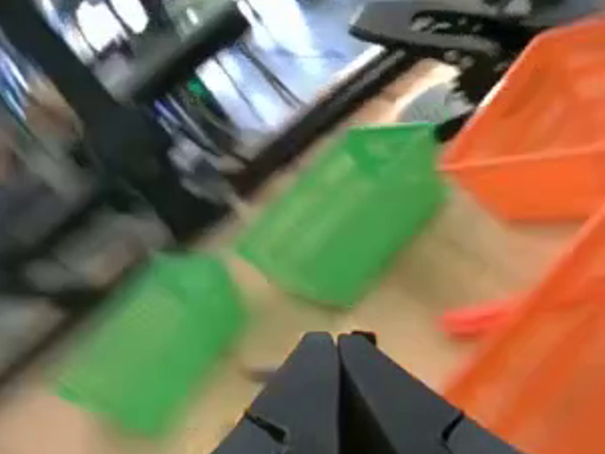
Operator: How much distance separates the camera from pixel (x=591, y=386)?
A: 73.2 cm
B: 27.1 cm
C: 44.6 cm
D: 16.5 cm
Robot: B: 27.1 cm
Operator: How much distance separates the camera from pixel (x=499, y=89)?
A: 44.3 cm
B: 90.9 cm
Robot: A: 44.3 cm
Operator: How much distance separates the camera from pixel (x=445, y=7)?
A: 15.1 cm
B: 58.1 cm
C: 29.7 cm
Robot: B: 58.1 cm
Operator: How much distance separates the camera from pixel (x=501, y=452)?
A: 19.9 cm
B: 13.8 cm
C: 9.6 cm
D: 6.6 cm
Robot: D: 6.6 cm
Operator: How much distance separates the camera from pixel (x=193, y=151)?
A: 139.9 cm
B: 74.9 cm
C: 261.5 cm
Robot: B: 74.9 cm
Operator: How much distance separates the camera from pixel (x=199, y=298)?
A: 18.8 cm
B: 11.7 cm
C: 48.5 cm
D: 30.2 cm
Robot: C: 48.5 cm
Operator: Can you tell how far pixel (x=71, y=374) is from the camera?
A: 52.0 cm
B: 88.8 cm
Robot: A: 52.0 cm
Operator: How far off is pixel (x=199, y=298) from pixel (x=445, y=7)?
A: 69.4 cm
B: 100.2 cm
C: 33.2 cm
D: 48.0 cm
Robot: C: 33.2 cm
